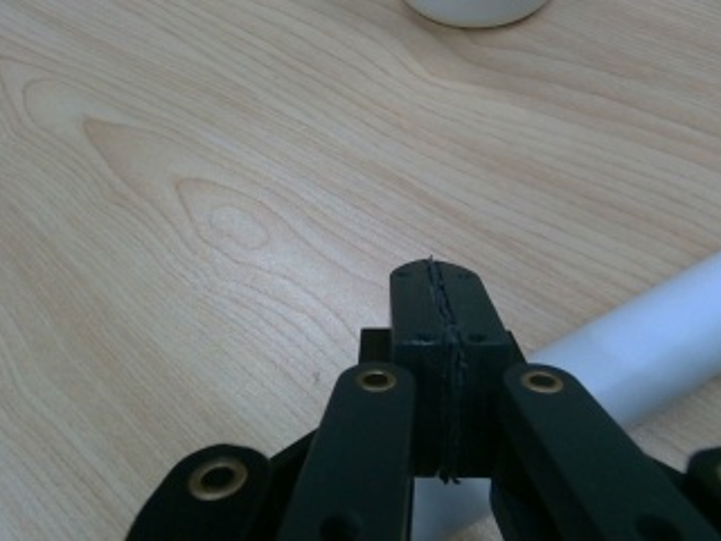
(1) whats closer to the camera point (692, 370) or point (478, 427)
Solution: point (478, 427)
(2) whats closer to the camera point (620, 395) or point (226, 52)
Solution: point (620, 395)
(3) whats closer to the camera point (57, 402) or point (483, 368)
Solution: point (483, 368)
